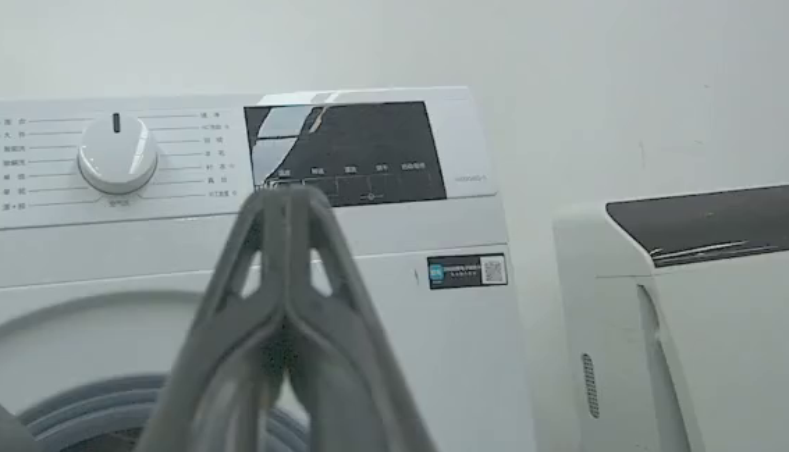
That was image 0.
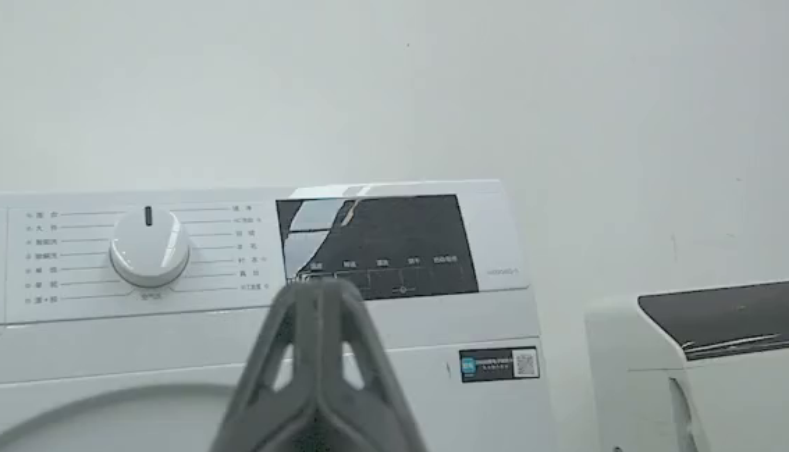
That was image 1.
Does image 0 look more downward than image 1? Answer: Yes
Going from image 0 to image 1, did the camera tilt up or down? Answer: Up
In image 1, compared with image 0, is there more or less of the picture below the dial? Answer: Less
